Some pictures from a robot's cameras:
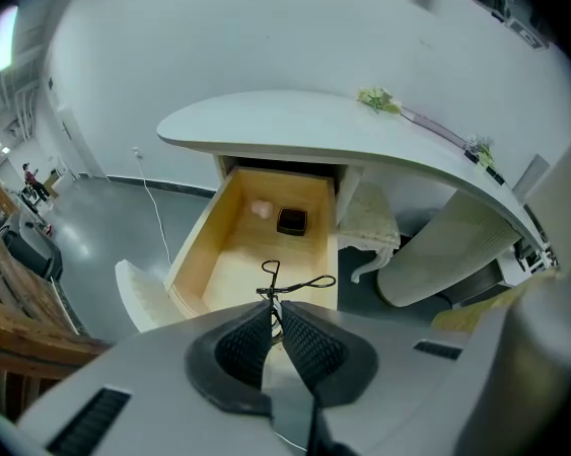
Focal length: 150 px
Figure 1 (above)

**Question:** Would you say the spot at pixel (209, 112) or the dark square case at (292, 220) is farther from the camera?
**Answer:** The dark square case at (292, 220).

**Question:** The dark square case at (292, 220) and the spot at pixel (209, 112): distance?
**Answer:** 28 cm.

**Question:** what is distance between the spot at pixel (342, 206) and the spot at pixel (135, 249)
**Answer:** 140 cm.

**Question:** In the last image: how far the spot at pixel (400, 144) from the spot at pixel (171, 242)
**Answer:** 124 cm.

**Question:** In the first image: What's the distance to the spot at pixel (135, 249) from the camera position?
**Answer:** 86 cm.

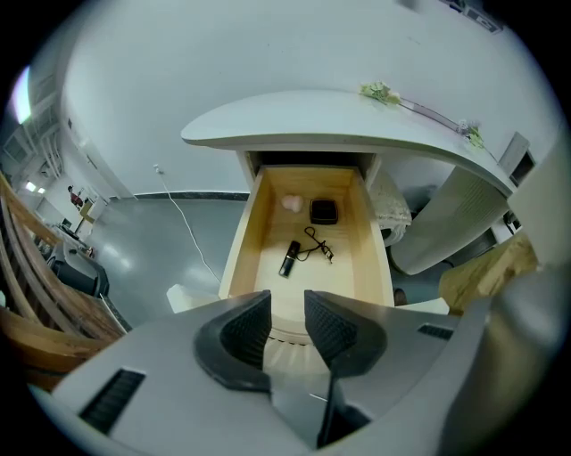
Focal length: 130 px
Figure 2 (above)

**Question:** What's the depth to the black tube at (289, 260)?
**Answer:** 27 cm.

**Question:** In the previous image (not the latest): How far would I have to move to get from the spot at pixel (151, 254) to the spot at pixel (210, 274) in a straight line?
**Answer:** 100 cm.

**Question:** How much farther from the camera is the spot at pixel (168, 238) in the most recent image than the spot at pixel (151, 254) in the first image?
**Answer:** 18 cm.

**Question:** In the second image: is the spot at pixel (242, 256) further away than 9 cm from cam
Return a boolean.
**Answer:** True

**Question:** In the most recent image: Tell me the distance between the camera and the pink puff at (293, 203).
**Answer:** 32 cm.

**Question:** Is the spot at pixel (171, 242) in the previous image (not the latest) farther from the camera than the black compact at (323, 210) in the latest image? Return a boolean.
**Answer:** True

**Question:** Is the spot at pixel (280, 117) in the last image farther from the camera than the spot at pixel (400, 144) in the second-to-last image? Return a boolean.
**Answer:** False

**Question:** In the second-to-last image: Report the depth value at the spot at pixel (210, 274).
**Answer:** 27 cm.

